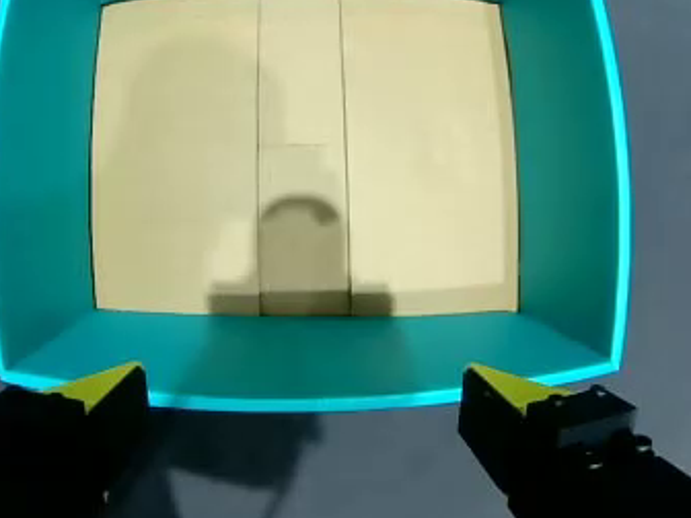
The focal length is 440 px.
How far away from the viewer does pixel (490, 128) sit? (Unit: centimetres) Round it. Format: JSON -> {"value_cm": 34}
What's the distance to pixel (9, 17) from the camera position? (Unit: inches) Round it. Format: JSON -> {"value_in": 7}
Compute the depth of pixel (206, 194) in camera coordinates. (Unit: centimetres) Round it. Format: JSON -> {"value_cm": 32}
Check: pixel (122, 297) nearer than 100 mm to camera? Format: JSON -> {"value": false}
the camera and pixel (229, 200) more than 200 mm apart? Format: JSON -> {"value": true}
